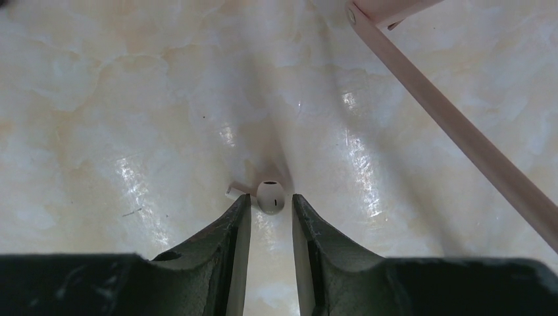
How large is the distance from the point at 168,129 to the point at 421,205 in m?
0.144

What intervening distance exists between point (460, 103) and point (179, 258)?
148 mm

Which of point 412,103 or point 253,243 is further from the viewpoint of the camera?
point 253,243

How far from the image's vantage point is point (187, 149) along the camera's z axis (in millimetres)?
150

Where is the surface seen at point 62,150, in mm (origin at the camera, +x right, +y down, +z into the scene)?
(-116, -5, 150)

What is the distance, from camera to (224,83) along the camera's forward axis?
0.461 feet

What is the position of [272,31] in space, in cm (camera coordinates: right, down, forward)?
(-0.3, -6.0, 13.4)

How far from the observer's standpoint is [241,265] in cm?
10.4

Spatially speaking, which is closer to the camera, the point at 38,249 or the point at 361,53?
the point at 361,53

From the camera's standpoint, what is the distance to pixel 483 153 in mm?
66

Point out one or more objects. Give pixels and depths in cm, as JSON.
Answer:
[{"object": "loose earbud", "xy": [270, 196], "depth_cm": 15.3}, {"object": "pink tripod leg", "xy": [460, 141], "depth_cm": 7.0}]

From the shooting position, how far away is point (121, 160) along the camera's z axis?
15.2cm

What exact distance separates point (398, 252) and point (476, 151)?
0.390 feet

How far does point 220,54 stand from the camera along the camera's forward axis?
0.137 metres

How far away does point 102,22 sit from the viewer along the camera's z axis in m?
0.133

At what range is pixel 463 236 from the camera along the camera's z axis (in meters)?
0.166

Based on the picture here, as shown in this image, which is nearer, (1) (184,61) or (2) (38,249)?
(1) (184,61)
